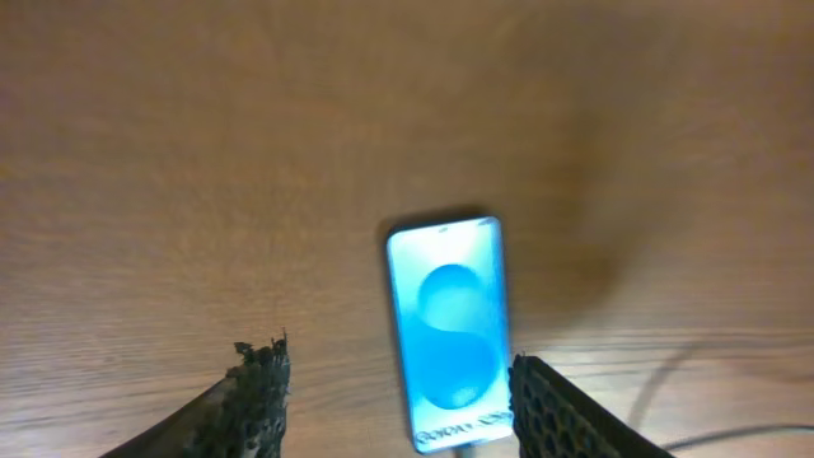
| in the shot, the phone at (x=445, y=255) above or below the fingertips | Above |
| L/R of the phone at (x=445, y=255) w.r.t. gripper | Right |
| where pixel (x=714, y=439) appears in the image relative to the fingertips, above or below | Below |
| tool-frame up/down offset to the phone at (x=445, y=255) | Down: 5.8cm |
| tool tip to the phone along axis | 15.9cm |
